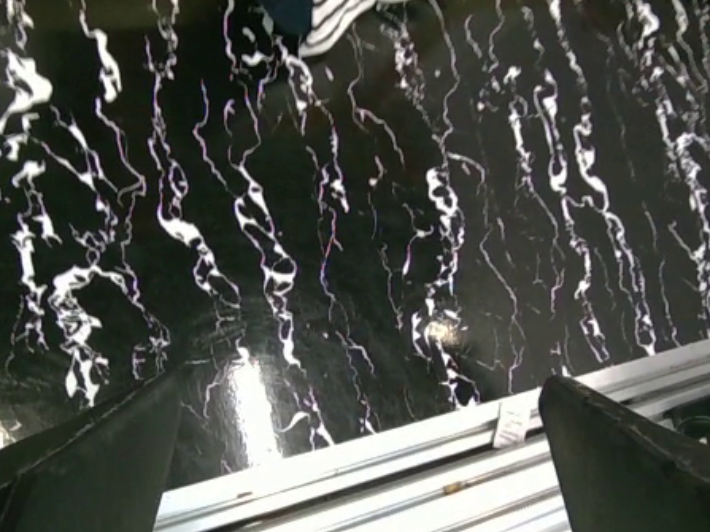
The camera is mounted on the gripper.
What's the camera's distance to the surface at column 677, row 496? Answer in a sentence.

The z-distance from the camera to the surface at column 677, row 496 is 8.5 centimeters.

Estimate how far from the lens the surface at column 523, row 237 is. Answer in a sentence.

The distance from the camera to the surface at column 523, row 237 is 55.2 centimeters.

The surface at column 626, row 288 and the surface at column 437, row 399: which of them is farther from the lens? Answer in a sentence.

Of the pair the surface at column 626, row 288 and the surface at column 437, row 399, the one farther out is the surface at column 626, row 288.

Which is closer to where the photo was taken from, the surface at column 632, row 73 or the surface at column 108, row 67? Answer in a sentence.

Out of the surface at column 632, row 73 and the surface at column 108, row 67, closest to the camera is the surface at column 108, row 67.

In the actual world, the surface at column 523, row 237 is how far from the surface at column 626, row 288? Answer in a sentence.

The surface at column 626, row 288 lies at a distance from the surface at column 523, row 237 of about 12.3 centimeters.

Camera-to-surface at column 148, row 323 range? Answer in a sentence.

From the viewpoint of this photo, the surface at column 148, row 323 is 42.5 centimeters away.

